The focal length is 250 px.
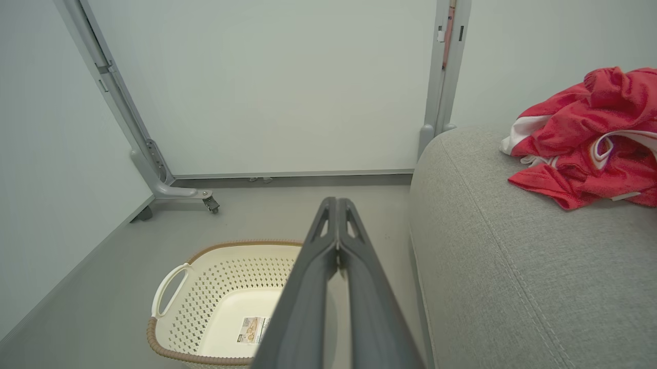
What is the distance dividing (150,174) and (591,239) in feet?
3.406

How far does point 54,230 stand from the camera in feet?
1.874

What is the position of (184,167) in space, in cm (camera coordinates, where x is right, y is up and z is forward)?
(-55.1, 5.9, 95.9)

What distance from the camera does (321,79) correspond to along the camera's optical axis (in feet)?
2.402

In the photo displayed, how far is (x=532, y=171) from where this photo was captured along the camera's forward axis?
29.3 centimetres

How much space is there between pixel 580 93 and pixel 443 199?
20.5 centimetres

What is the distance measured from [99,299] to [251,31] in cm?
82.9

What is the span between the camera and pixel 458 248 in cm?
31.4

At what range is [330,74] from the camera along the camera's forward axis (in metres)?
0.720

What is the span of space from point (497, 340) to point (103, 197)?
925 mm

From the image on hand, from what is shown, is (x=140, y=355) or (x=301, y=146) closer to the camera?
(x=140, y=355)

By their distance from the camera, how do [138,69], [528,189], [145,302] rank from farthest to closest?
[138,69] > [145,302] > [528,189]

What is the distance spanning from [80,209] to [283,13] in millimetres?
737

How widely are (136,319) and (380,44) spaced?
92.4cm

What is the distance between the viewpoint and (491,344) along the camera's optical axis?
23.0 centimetres

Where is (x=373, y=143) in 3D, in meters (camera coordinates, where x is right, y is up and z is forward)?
(0.151, 0.131, 0.824)

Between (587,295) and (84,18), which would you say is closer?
(587,295)

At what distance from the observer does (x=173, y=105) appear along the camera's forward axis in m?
0.820

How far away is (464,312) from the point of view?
0.276 metres

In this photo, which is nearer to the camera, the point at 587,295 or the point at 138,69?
the point at 587,295

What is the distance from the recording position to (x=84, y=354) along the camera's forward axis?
1.722ft

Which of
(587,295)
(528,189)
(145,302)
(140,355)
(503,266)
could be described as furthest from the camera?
(145,302)

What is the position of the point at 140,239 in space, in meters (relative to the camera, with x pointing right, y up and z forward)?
(-0.620, -0.185, 0.818)
